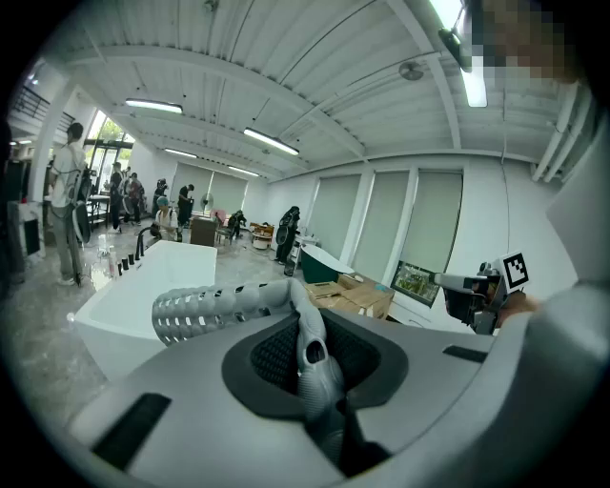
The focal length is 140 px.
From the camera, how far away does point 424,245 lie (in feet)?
6.569

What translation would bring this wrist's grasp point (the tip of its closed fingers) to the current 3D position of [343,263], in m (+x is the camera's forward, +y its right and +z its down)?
(2.860, 0.752, 0.453)

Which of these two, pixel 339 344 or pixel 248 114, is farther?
pixel 248 114

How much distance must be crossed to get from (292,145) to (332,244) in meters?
2.628

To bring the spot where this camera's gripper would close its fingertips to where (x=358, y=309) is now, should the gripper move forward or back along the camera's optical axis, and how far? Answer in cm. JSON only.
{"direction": "forward", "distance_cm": 92.4}

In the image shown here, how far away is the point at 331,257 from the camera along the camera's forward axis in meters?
2.952

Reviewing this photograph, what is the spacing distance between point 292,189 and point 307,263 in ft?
10.192

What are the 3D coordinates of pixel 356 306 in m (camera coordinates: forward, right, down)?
(1.051, 0.391, 0.532)

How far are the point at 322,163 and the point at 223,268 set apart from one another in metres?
3.504

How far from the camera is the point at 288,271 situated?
9.822ft

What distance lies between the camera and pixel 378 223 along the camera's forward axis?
262.8 cm

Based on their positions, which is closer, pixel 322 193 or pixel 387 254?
pixel 387 254

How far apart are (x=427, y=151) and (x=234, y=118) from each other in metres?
3.601

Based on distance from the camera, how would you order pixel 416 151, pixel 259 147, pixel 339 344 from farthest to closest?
pixel 259 147
pixel 416 151
pixel 339 344

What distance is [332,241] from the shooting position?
343.6 cm

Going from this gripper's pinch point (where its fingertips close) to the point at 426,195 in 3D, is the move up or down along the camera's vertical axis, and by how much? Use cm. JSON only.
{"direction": "up", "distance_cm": 81.3}

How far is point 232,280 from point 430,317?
3.087 meters

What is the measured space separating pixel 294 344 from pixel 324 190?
4.075 m

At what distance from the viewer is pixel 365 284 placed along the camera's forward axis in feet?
6.115

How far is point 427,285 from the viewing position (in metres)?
1.865

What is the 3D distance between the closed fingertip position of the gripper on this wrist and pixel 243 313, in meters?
0.065

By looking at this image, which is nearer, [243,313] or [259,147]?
[243,313]

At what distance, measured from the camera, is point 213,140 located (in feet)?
10.573

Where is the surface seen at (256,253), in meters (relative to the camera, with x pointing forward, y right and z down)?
(3.899, -1.424, 0.377)

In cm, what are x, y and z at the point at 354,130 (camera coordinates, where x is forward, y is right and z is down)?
(212.7, 82.3, -194.7)

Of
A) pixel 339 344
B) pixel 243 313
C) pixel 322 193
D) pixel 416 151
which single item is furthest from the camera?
pixel 322 193

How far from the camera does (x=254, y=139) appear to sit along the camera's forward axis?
2.947 m
